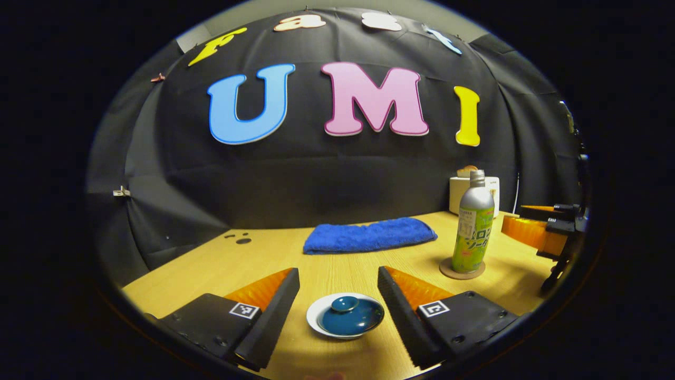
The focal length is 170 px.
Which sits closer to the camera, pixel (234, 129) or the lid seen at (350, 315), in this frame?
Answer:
The lid seen at (350, 315) is closer to the camera.
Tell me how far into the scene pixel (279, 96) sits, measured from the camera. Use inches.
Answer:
The camera is 16.9 inches from pixel (279, 96).
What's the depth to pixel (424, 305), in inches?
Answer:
It's about 2.6 inches away.
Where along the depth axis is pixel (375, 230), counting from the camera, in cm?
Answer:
Roughly 46.2 centimetres.
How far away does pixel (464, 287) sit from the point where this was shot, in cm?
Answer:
The camera is 16.5 centimetres from pixel (464, 287).
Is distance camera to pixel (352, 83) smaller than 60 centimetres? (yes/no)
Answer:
Yes
